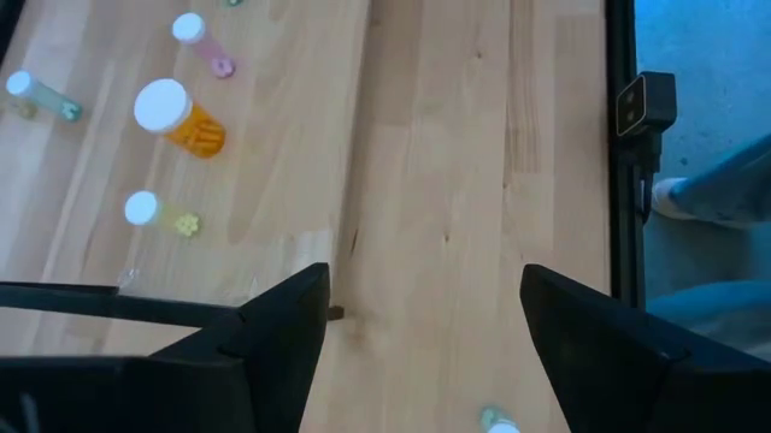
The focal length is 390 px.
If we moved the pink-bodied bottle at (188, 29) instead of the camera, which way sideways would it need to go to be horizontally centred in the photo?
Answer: Right.
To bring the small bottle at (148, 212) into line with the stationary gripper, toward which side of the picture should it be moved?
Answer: Right.
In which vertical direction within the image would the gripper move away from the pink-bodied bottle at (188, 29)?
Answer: Down.
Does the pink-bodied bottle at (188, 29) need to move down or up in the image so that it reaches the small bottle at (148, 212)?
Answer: Down.
